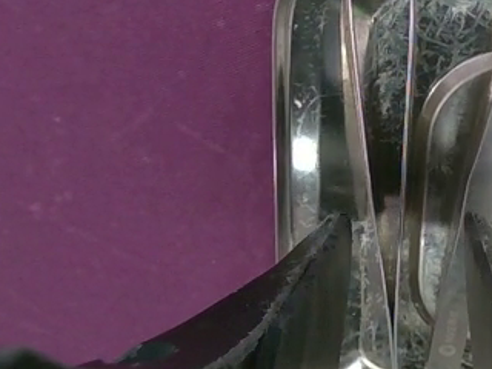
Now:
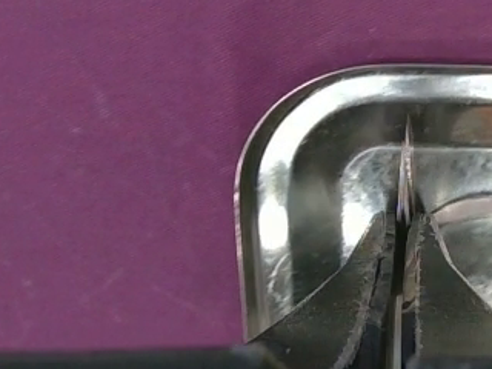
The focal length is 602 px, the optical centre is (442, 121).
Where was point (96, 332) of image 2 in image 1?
[123, 173]
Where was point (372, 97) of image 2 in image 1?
out of view
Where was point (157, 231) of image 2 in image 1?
[189, 70]
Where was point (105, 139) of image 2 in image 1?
out of view
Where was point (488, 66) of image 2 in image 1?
out of view
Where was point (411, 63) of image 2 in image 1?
out of view
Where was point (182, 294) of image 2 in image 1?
[210, 136]
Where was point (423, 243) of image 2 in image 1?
on the gripper
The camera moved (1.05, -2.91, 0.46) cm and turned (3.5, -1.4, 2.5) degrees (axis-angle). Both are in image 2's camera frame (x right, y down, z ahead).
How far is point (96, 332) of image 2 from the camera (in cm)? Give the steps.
Match in image 1: (123, 173)
Lens distortion: too large to triangulate
Depth by eye: about 16.0 cm
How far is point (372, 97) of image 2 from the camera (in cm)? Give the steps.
Match in image 1: out of view, so can't triangulate
Depth by eye: about 14.0 cm
